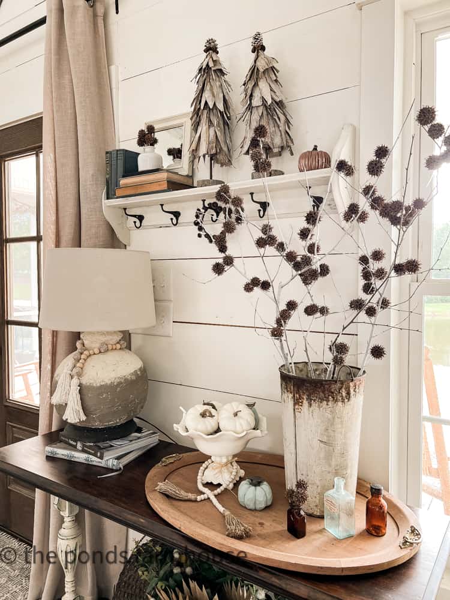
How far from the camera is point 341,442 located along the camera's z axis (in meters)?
1.01

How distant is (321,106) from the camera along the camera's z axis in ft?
4.23

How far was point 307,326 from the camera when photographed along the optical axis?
1.33 m

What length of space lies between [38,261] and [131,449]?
1.20 meters

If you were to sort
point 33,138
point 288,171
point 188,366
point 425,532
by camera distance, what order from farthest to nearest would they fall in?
point 33,138 > point 188,366 > point 288,171 > point 425,532

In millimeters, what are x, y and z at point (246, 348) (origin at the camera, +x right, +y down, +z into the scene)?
(71, 156, 1461)

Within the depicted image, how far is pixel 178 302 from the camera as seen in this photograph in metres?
1.63

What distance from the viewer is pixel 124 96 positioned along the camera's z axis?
176 cm

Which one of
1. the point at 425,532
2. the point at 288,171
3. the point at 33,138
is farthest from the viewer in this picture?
the point at 33,138

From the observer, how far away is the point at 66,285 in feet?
4.39

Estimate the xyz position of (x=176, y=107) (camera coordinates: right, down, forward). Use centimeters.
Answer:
(-17, -68, 159)

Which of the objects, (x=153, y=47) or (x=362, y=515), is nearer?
(x=362, y=515)

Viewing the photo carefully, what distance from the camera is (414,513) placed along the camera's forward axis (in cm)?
106

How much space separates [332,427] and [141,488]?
22.4 inches

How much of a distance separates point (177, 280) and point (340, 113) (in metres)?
0.77

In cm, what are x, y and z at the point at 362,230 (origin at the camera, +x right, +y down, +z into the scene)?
(37, -19, 121)

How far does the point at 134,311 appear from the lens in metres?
1.40

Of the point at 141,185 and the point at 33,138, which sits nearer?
the point at 141,185

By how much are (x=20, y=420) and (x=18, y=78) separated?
5.55 ft

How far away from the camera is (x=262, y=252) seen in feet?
4.62

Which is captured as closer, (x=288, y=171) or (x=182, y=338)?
(x=288, y=171)

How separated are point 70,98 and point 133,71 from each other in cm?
27

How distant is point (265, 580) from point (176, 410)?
0.83 m
